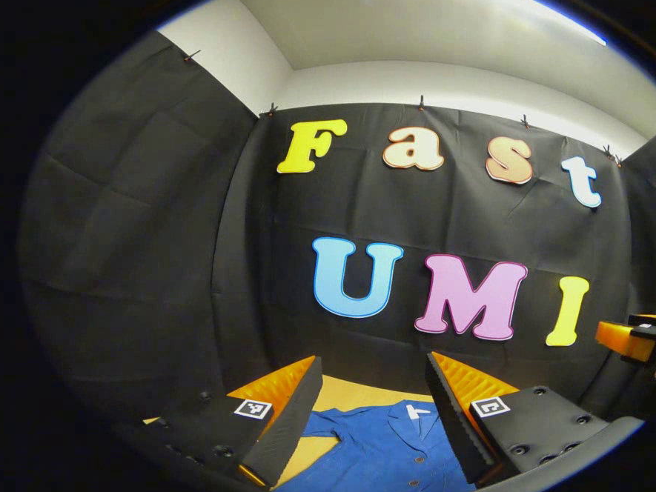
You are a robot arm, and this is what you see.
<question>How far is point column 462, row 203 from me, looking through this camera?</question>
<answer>71.0 centimeters.</answer>
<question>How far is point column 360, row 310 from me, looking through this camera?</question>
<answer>81.8 centimeters.</answer>
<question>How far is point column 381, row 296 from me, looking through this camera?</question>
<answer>79.3 centimeters.</answer>
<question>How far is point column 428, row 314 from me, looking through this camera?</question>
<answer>71.7 centimeters.</answer>
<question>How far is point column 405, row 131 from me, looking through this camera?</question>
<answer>83.8 centimeters.</answer>
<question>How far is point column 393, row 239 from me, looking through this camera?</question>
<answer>80.3 centimeters.</answer>
